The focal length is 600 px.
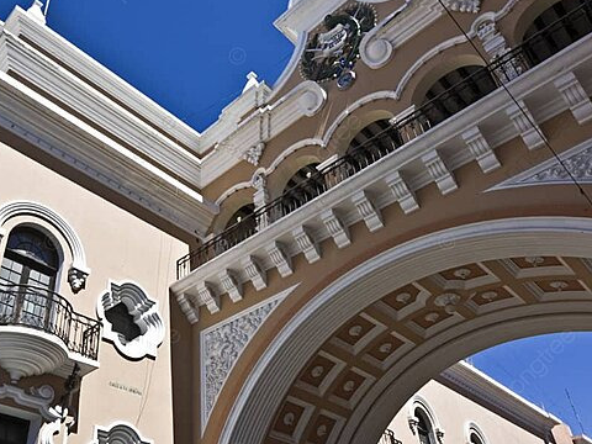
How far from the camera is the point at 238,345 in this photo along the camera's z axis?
11.3m

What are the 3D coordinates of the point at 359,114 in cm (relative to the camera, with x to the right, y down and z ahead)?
(115, -207, 1234)

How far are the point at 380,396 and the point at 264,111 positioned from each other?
671cm

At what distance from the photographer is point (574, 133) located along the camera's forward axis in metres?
8.59

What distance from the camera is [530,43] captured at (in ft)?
32.7

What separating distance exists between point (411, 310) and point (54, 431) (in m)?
6.43

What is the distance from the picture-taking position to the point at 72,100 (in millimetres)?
12587

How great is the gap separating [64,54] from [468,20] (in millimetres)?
8440

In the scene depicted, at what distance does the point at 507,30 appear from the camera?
35.4ft

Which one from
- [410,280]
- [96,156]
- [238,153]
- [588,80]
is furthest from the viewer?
[238,153]

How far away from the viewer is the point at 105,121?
1314 centimetres

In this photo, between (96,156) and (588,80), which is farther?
(96,156)

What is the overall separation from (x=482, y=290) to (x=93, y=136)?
7861mm

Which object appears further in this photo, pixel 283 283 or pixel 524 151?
pixel 283 283

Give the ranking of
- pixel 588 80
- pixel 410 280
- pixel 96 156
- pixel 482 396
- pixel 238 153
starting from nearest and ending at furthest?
pixel 588 80 < pixel 410 280 < pixel 96 156 < pixel 238 153 < pixel 482 396

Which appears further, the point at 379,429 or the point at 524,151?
the point at 379,429

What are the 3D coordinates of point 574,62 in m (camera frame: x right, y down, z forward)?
(3.33, -1.94, 8.42)

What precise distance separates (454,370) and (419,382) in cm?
735

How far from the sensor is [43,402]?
869 cm

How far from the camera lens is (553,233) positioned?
326 inches

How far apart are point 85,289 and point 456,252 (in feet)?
20.6

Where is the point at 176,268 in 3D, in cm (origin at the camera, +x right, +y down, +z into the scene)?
(-262, 101, 1289)

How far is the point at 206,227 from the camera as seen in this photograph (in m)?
14.2
